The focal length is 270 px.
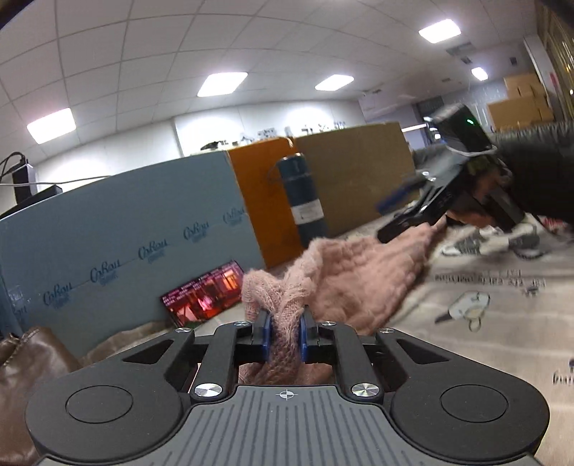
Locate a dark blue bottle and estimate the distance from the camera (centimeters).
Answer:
(301, 197), 55.3 centimeters

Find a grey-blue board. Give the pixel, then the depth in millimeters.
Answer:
(126, 229), 356 millimeters

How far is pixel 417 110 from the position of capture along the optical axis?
5.463 meters

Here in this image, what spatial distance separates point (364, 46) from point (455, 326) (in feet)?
13.744

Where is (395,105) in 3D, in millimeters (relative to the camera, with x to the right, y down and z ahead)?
(2609, -3435, 5486)

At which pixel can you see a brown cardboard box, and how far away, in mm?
[355, 176], 714 mm

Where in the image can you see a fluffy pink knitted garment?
(352,272)

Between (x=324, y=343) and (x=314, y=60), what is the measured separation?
4.222 meters

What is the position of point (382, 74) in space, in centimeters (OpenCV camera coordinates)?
(182.9, -335.6, 419.0)

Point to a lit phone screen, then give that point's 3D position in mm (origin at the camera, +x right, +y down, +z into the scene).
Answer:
[205,296], at (-137, 81, 420)

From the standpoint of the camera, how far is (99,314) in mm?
312

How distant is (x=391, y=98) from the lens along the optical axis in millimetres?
5287

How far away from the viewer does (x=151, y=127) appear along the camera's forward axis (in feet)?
11.357

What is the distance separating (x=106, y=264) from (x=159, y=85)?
322.7cm

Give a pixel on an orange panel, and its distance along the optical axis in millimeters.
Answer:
(262,201), 570 millimeters

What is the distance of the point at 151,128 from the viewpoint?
346.1cm

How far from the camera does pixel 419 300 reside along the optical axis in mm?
236

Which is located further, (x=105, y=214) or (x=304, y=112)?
(x=304, y=112)

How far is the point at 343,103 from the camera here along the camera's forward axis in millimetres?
5454

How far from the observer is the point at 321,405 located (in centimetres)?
5.6

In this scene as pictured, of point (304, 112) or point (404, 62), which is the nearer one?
point (404, 62)

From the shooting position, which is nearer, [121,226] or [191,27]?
[121,226]

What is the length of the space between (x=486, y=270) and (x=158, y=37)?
2760 millimetres
